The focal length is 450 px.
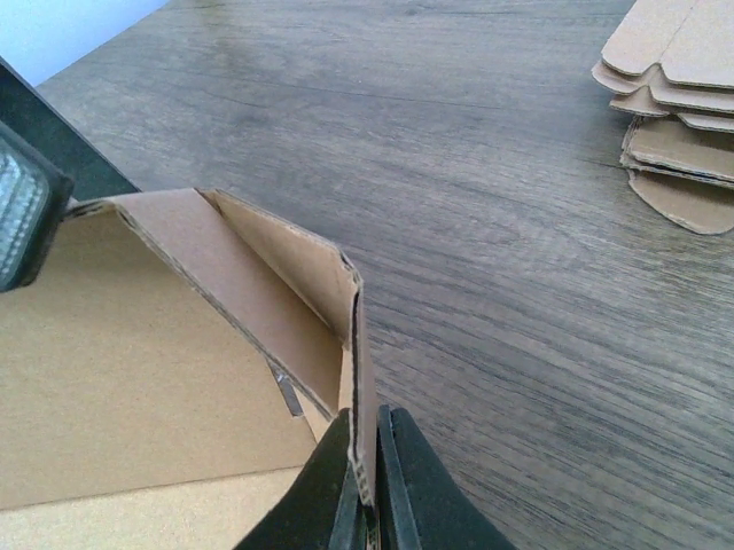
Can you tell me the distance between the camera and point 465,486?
16.1 centimetres

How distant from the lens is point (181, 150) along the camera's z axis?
34.9 centimetres

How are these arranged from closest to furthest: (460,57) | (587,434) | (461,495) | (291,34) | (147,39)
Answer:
(461,495), (587,434), (460,57), (291,34), (147,39)

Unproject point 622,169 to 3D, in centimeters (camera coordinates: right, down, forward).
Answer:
(13.9, -5.7, 23.9)

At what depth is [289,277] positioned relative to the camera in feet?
0.358

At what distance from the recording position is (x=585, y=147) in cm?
25.5

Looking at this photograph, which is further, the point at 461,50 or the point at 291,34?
the point at 291,34

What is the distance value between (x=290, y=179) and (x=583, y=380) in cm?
20.9

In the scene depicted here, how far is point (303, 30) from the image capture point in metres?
0.445

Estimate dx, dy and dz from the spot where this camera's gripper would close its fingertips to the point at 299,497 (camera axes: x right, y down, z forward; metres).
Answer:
(-0.010, -0.004, -0.035)

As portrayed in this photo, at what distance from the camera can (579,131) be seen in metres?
0.264

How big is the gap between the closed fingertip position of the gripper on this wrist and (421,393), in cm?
9.4

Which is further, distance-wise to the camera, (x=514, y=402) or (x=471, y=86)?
(x=471, y=86)

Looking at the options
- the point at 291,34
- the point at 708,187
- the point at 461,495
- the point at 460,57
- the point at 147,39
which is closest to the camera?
the point at 461,495

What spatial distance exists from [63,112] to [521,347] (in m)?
0.490

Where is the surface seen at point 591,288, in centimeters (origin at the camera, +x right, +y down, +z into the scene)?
(10.1, 0.6, 19.8)

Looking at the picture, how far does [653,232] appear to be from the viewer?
0.210m

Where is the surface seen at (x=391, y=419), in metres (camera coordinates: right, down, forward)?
(0.005, 0.028, 0.087)

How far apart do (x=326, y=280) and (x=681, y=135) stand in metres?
0.220

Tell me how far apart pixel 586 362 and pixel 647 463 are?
0.040 meters

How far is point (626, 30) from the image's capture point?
10.26 inches

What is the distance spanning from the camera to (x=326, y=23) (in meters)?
0.443

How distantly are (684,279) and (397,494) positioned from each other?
0.614 ft

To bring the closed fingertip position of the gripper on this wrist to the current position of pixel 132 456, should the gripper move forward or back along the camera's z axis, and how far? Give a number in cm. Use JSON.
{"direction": "forward", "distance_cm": 4.8}

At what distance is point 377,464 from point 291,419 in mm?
72

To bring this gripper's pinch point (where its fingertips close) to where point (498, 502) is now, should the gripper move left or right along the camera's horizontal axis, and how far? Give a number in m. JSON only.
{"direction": "right", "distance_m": 0.045}

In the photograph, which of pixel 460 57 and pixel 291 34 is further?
pixel 291 34
